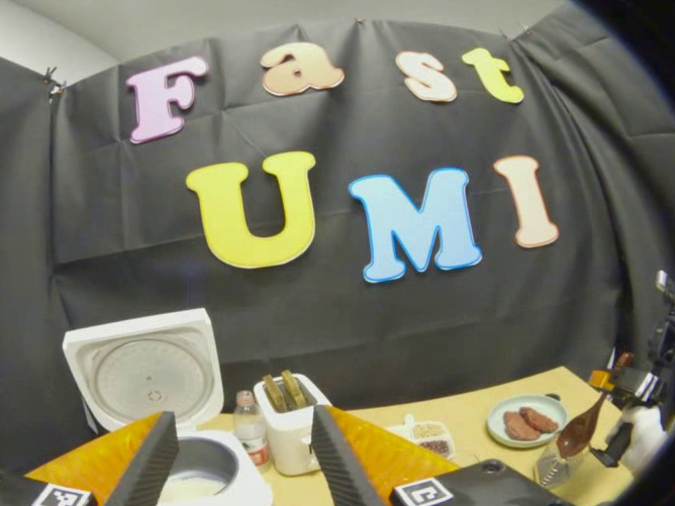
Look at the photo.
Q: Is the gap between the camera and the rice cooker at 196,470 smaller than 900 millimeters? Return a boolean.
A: true
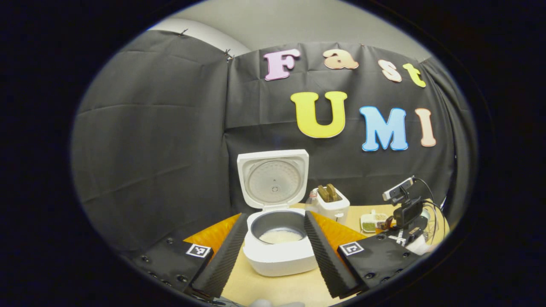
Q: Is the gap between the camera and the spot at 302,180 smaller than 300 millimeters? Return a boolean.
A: false
